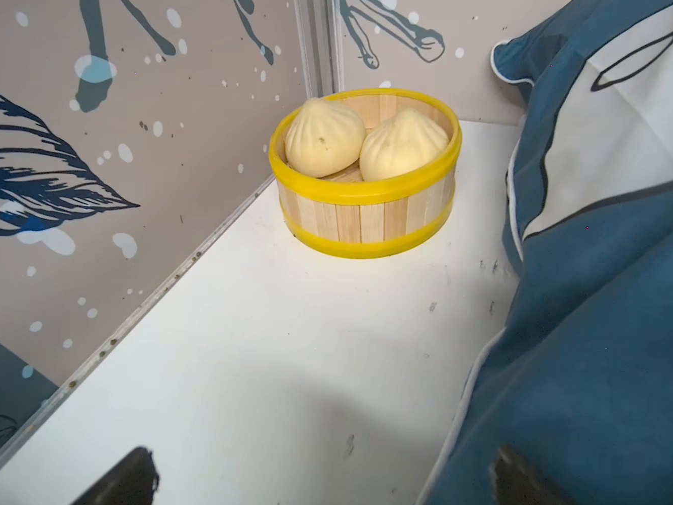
planar gripper move to the yellow-rimmed steamer basket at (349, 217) (metres; positive means right and up): 0.024, 0.005
tool tip to the yellow-rimmed steamer basket along axis (metres): 0.185
